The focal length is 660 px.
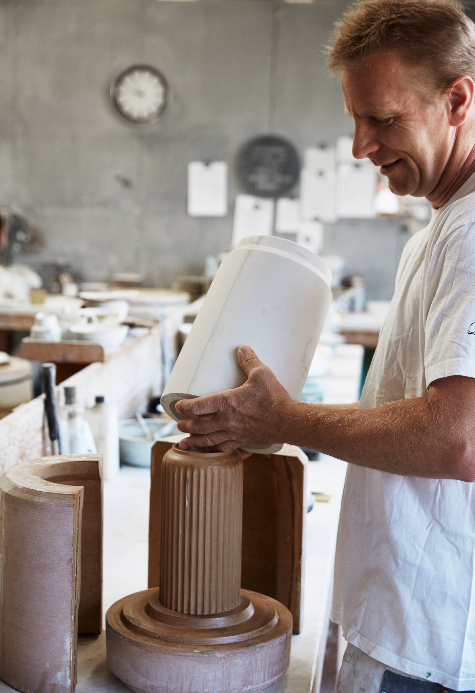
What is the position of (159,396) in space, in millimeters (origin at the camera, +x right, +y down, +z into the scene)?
(-347, 224, 2957)

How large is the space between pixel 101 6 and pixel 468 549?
683 cm

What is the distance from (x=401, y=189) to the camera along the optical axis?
104 centimetres

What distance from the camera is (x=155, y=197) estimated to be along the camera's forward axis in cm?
673

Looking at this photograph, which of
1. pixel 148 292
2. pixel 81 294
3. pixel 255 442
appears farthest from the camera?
pixel 148 292

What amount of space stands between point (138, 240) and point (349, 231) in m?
2.14

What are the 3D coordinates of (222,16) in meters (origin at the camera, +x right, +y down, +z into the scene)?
(-0.15, -3.20, 6.44)

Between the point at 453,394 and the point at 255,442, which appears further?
the point at 255,442

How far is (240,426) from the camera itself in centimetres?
99

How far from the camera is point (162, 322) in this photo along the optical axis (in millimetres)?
3232

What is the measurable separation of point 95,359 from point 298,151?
4771 millimetres

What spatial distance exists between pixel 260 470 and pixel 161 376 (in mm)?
1939

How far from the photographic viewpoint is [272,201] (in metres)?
6.65

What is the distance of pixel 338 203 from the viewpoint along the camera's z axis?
21.7ft

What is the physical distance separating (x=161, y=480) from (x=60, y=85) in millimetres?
6481

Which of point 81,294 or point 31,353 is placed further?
point 81,294

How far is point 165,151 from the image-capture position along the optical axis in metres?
6.66

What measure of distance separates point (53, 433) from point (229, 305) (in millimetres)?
793

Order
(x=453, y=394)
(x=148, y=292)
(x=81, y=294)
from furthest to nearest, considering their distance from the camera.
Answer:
(x=148, y=292)
(x=81, y=294)
(x=453, y=394)

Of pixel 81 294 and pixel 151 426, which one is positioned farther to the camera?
pixel 81 294

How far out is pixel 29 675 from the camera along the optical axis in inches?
36.9

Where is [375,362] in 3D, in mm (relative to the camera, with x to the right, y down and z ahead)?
(227, 27, 1086)

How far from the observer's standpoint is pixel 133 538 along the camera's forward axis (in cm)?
160
